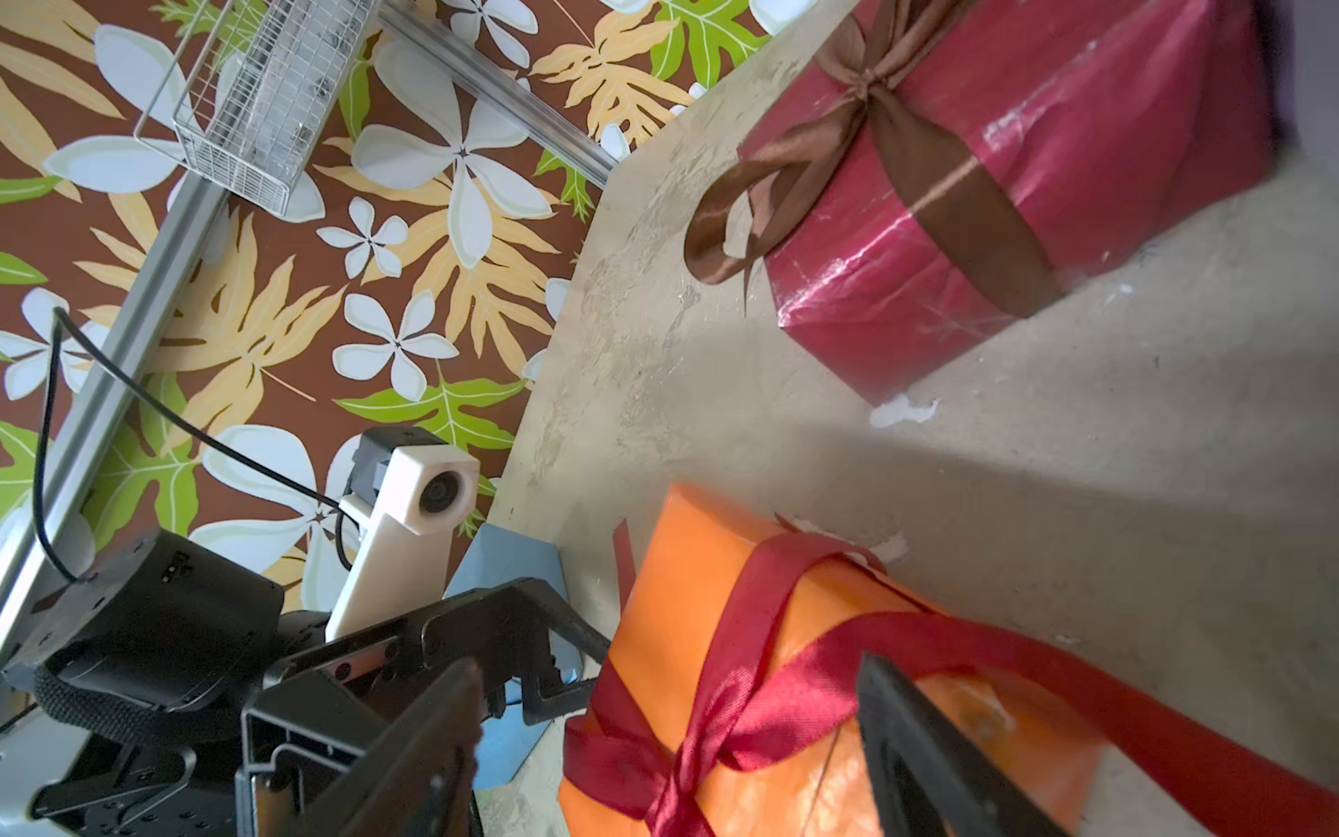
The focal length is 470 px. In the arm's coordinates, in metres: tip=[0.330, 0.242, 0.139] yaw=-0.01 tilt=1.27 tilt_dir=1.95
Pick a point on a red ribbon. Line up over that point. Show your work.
Red ribbon: at (755, 722)
Spot straight below the gripper: (800, 703)
Error right in the picture: about -0.015 m
Error up in the picture: about -0.003 m
Picture right, in the arm's axes = (cos(yaw), sin(yaw)) = (cos(-0.01), sin(-0.01)) = (1.000, -0.010)
Picture up, in the arm's axes = (-sin(yaw), cos(yaw)) = (0.010, 1.000)
Move = error right * picture right + error up * picture up = -0.015 * (1.000, -0.010) + (-0.003) * (0.010, 1.000) = (-0.015, -0.003) m
Target = tip + move = (0.330, 0.242) + (-0.015, -0.003) = (0.315, 0.239) m
Distance to move = sqrt((-0.015)^2 + (-0.003)^2) = 0.015 m
Already lined up (within 0.02 m)? 0.015 < 0.02, so yes
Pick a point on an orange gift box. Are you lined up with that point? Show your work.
Orange gift box: at (806, 794)
Spot straight below the gripper: (800, 703)
Error right in the picture: about -0.005 m
Error up in the picture: about -0.018 m
Picture right, in the arm's axes = (cos(yaw), sin(yaw)) = (cos(-0.01), sin(-0.01)) = (1.000, -0.010)
Picture up, in the arm's axes = (-sin(yaw), cos(yaw)) = (0.010, 1.000)
Move = error right * picture right + error up * picture up = -0.005 * (1.000, -0.010) + (-0.018) * (0.010, 1.000) = (-0.005, -0.018) m
Target = tip + move = (0.330, 0.242) + (-0.005, -0.018) = (0.325, 0.224) m
Distance to move = sqrt((-0.005)^2 + (-0.018)^2) = 0.019 m
Lined up (within 0.02 m)? 0.019 < 0.02, so yes
